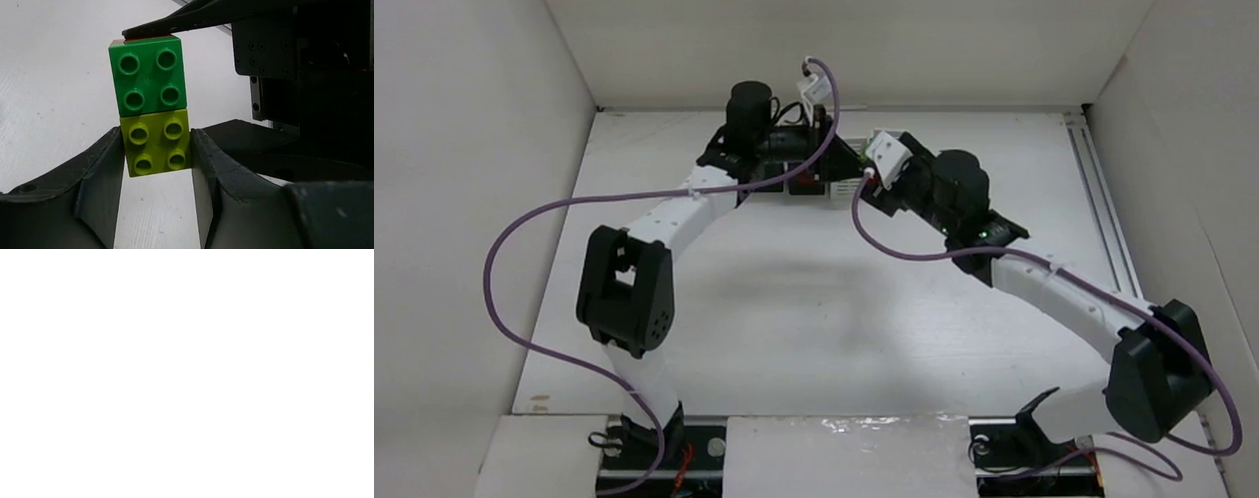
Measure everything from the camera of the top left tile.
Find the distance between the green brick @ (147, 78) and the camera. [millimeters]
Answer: Depth: 128 millimeters.
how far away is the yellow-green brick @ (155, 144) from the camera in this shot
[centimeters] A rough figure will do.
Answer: Maybe 14 centimeters.
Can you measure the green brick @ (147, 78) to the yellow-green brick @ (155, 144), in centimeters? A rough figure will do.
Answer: About 3 centimeters, straight-line.
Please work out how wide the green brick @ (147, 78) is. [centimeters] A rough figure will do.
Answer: 3 centimeters, roughly.
